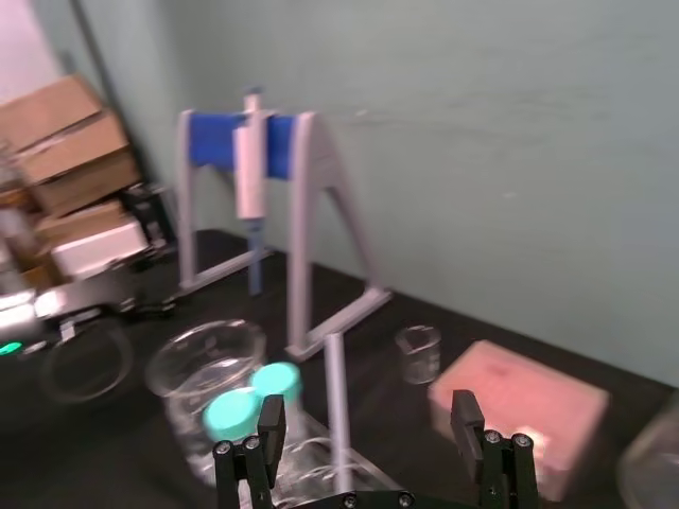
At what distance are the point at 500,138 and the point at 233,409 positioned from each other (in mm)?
594

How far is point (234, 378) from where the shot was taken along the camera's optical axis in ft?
1.032

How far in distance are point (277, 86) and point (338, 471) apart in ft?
3.050

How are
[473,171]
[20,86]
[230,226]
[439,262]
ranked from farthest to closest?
1. [20,86]
2. [230,226]
3. [439,262]
4. [473,171]

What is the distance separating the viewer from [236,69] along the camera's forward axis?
3.529ft

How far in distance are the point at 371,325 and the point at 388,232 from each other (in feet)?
1.415

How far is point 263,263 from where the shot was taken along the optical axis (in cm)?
74.8

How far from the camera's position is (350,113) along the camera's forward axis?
34.37 inches

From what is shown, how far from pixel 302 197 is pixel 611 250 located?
491mm

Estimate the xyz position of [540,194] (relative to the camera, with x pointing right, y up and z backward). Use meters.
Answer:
(0.317, 0.108, -0.670)

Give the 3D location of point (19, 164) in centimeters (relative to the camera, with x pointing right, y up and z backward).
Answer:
(-117.6, 35.0, -150.1)

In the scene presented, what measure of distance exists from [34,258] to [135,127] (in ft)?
3.288

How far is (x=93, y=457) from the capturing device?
41.5cm

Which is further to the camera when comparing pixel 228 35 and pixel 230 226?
pixel 230 226

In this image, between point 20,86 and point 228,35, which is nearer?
point 228,35

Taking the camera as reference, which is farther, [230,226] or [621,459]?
[230,226]

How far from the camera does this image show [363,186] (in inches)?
37.01

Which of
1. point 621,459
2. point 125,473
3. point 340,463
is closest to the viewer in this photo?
point 340,463

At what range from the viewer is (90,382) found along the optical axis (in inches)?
20.50

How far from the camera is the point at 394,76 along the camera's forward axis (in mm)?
763

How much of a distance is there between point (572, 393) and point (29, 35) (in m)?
2.704

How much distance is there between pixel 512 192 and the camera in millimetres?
701

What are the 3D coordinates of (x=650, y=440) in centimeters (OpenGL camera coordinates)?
(22.0, -12.8, -29.6)
